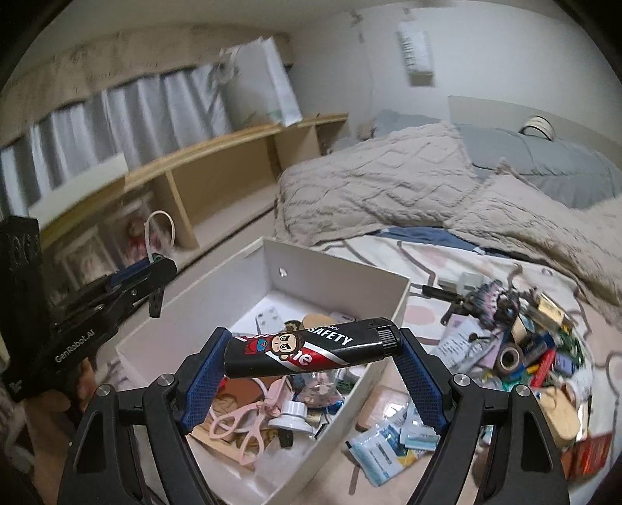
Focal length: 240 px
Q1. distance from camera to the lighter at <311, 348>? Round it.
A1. 10 centimetres.

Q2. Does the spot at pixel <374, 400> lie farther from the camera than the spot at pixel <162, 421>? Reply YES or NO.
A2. YES.

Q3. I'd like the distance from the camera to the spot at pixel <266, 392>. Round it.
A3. 26 centimetres.

